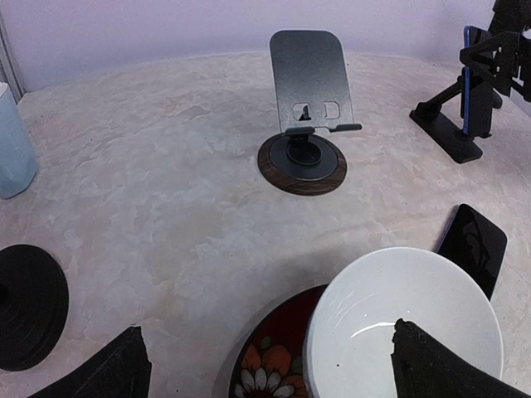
I need to move sideways to line up with the bowl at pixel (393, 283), and the move is 74 millimetres to the right.
The off-center distance of the stand at pixel (299, 162) from the gripper centerline is 33 millimetres to the right.
From the fingertips, the distance to the phone at pixel (474, 244) comes to 249 millimetres.
The bowl lies at roughly 158 millimetres from the camera.
The remaining forward travel before the fingers are even with the stand at pixel (299, 162) is 214 millimetres.
